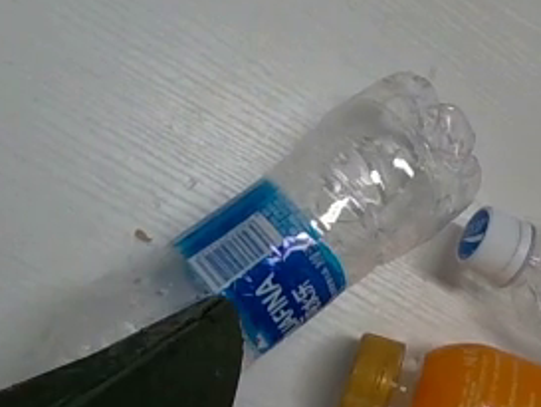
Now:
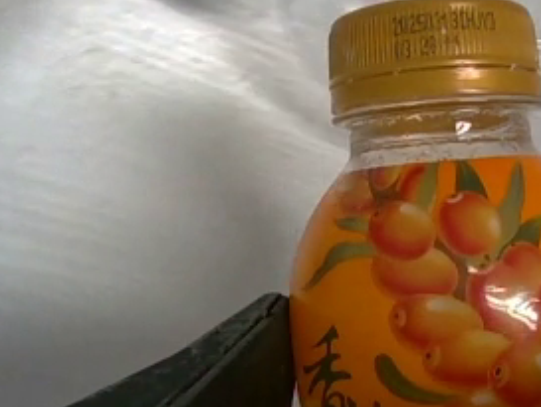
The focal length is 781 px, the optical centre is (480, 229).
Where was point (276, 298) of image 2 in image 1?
on the gripper
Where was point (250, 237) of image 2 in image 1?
out of view
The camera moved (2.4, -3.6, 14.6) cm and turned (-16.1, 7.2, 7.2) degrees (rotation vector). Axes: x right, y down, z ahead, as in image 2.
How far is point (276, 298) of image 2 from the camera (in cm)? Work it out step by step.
Match in image 1: it moves with the camera, so can't triangulate
Depth by eye ≈ 14.2 cm
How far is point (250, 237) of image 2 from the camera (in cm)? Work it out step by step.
Match in image 1: out of view, so can't triangulate
Depth by eye ≈ 23.3 cm
